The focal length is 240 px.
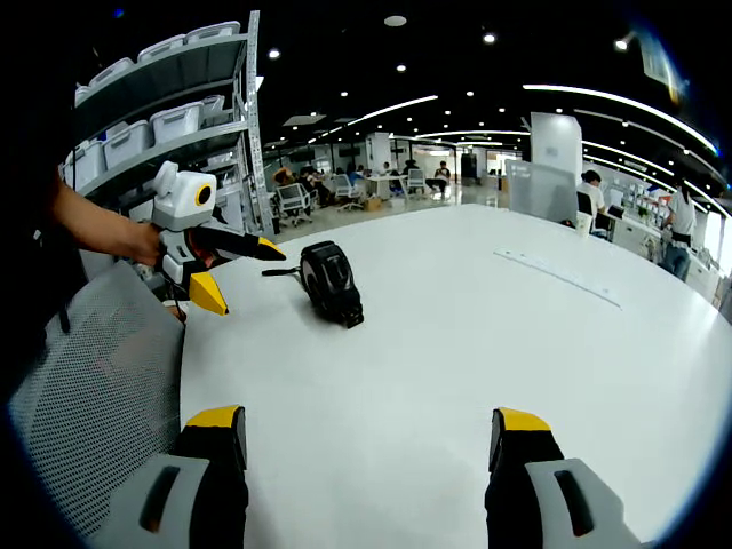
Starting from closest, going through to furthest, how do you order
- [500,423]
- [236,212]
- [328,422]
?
[500,423]
[328,422]
[236,212]

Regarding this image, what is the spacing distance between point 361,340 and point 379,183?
5090mm

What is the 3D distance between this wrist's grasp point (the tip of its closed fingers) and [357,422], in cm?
5.3

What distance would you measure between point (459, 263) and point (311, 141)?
6.252 metres

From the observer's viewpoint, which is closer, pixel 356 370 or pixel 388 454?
pixel 388 454

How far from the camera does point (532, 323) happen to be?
0.767ft

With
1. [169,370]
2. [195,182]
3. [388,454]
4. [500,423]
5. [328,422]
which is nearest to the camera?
[500,423]

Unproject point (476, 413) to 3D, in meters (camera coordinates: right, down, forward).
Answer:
(0.081, 0.092, 0.155)

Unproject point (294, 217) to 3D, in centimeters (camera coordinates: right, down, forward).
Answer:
(-143.0, -141.4, 431.7)

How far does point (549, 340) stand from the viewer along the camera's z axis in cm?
20.6

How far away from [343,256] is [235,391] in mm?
193

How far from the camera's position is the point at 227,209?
1.059 meters

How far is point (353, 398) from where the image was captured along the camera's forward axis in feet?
0.599

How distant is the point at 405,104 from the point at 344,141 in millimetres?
1840

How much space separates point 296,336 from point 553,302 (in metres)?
0.336

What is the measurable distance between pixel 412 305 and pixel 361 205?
4759mm

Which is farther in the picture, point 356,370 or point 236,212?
point 236,212

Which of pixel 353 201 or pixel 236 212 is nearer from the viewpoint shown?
pixel 236 212

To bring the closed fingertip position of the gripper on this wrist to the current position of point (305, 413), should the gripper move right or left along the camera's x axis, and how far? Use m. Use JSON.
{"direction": "left", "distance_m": 0.055}

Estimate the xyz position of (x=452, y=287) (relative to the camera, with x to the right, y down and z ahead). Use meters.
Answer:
(0.115, -0.006, 0.322)

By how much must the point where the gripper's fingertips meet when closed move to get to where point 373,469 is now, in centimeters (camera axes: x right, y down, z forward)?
(-0.1, 5.5, 0.3)

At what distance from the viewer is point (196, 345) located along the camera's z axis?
0.867 feet

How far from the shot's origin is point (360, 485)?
118mm

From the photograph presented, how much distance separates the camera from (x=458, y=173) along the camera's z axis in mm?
5104

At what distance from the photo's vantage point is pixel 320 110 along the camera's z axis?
418.5 cm

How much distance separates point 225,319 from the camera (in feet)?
1.055

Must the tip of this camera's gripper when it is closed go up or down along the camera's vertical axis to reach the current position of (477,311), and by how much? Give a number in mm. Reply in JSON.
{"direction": "up", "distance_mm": 38}
